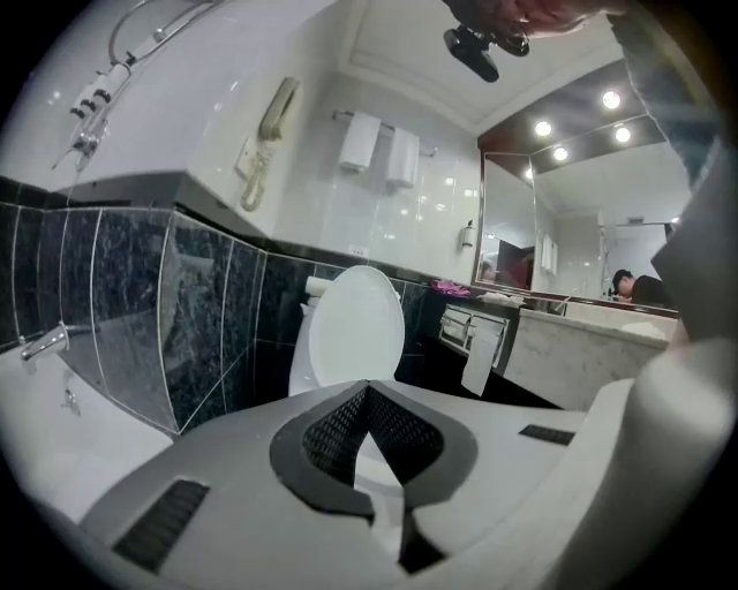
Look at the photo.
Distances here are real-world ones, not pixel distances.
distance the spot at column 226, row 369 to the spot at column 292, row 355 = 367 mm
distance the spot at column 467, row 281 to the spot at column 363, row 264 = 688 mm
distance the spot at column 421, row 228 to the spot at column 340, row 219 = 437 mm
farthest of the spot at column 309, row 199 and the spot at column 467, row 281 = The spot at column 467, row 281
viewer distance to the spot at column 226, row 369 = 432 mm
